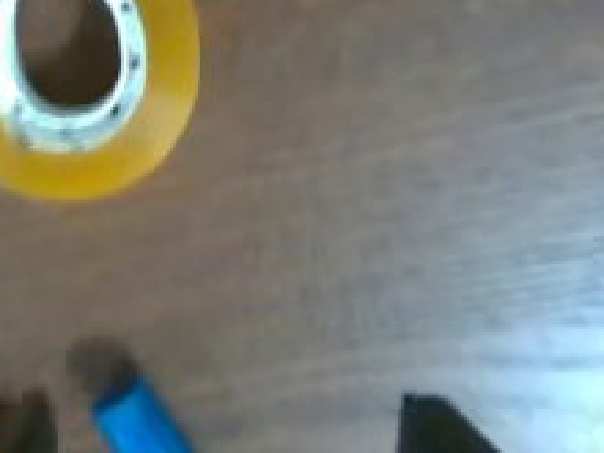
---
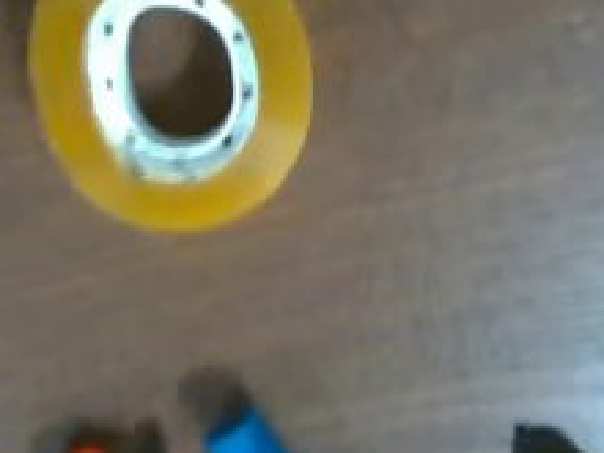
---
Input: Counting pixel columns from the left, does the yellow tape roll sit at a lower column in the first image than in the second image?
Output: Yes.
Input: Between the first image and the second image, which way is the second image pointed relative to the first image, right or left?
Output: Left.
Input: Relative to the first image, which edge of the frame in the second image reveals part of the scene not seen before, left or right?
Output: Left.
